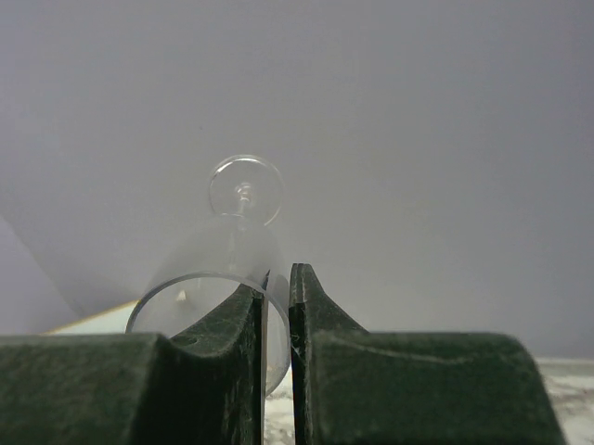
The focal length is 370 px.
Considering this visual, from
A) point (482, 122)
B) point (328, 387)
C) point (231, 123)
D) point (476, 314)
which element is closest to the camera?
point (328, 387)

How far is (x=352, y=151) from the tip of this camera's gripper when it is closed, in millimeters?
416

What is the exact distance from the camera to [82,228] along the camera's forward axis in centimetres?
77.7

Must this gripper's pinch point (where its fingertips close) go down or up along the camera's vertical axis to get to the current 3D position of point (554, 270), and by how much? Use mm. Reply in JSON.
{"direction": "down", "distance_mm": 52}

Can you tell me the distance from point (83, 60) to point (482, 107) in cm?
59.4

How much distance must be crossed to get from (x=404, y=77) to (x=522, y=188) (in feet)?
0.737

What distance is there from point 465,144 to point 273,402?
21.86 inches

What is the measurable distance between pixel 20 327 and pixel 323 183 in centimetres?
77.3

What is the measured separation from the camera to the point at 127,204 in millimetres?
707

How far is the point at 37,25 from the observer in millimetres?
558

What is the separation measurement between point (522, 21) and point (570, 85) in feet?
0.315

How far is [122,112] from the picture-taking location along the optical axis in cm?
60.4

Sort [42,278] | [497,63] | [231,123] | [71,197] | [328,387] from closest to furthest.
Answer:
[328,387]
[497,63]
[231,123]
[71,197]
[42,278]

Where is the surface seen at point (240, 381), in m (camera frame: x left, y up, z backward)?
(0.011, -0.031, -0.072)

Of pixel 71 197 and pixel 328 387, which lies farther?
pixel 71 197

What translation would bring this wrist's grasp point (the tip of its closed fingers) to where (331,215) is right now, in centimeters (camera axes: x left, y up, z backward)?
(-6.1, 3.2, -45.2)

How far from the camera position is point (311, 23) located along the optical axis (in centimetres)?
46.2

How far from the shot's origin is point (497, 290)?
592 millimetres

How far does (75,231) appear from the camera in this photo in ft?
2.577

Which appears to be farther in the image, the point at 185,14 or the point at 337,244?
the point at 337,244

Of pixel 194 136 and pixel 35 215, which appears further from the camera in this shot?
pixel 35 215

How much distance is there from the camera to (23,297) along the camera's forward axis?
831mm

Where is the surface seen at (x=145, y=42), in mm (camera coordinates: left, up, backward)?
(225, 267, -531)

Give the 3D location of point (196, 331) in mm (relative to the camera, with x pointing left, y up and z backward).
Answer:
(23, -24, -82)

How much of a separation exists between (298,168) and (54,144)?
18.55 inches

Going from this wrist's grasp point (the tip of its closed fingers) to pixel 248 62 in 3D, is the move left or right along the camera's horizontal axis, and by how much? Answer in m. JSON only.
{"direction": "left", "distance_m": 0.064}

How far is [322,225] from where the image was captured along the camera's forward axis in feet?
2.021
